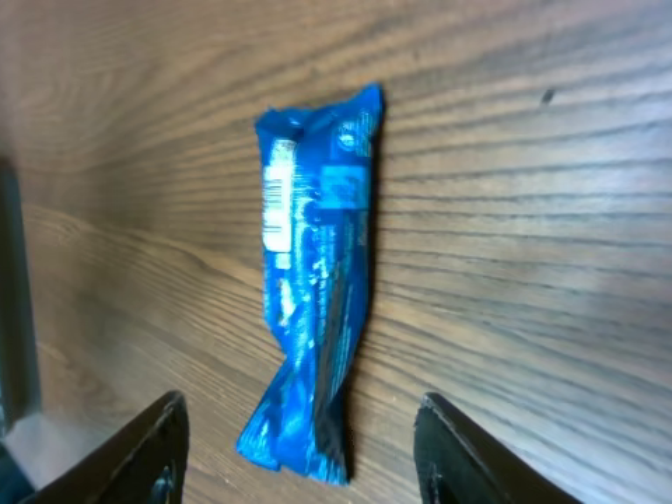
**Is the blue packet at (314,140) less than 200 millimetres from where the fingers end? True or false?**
true

